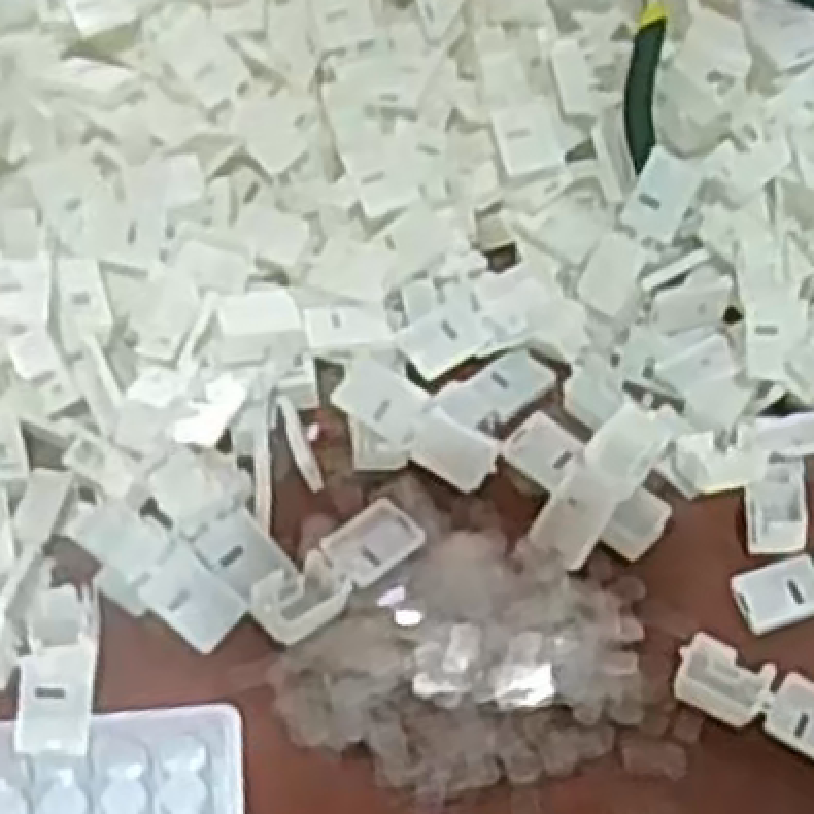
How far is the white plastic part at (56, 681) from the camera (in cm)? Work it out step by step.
Endpoints: (63, 584), (50, 757)
True span ≈ 4.8 cm
Span in pixels = √((63 - 50)² + (757 - 584)²) = 173 px
Focal length ≈ 1510 px
Depth = focal length × true span / span in pixels = 1510 × 4.8 / 173 = 41.9 cm
